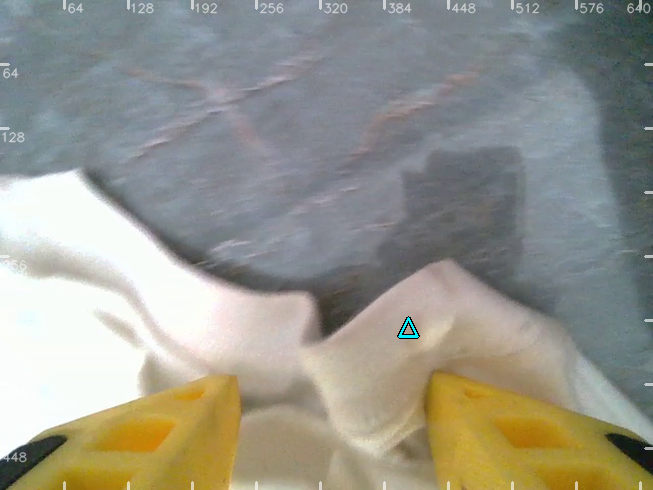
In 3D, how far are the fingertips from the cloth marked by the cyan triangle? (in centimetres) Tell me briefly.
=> Distance is 2.4cm.
